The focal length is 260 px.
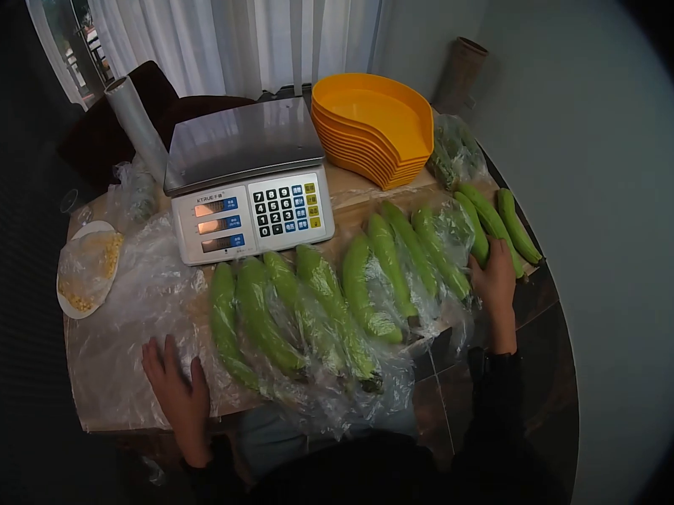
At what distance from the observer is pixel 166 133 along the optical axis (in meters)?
1.154

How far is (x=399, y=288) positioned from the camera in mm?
419

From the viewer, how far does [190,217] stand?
0.394 meters

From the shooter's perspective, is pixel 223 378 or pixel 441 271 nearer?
pixel 223 378

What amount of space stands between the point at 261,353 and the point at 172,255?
0.256 m

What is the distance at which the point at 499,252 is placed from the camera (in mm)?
421

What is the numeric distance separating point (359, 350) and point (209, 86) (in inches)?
78.64

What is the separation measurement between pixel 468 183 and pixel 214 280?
23.13 inches

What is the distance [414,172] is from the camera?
497mm

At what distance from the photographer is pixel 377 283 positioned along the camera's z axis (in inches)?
16.13

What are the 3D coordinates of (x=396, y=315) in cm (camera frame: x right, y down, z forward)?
(9.5, 9.8, 39.5)

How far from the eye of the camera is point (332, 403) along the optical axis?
0.338 m

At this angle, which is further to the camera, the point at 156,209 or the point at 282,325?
the point at 156,209

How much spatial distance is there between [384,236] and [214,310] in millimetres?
309

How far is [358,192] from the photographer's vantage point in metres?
0.528

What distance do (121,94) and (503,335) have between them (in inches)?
30.55

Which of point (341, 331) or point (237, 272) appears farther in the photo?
point (237, 272)

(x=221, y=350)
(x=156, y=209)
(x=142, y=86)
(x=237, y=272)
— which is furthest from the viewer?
(x=142, y=86)

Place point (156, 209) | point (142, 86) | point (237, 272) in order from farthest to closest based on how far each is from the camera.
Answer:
point (142, 86)
point (156, 209)
point (237, 272)

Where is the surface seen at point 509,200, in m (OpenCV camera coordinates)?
(0.437, -0.134, 0.540)

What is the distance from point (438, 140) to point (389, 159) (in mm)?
231

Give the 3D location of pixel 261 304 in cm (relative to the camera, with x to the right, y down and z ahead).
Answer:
(-11.4, 7.9, 37.8)

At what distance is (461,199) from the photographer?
52.1 cm
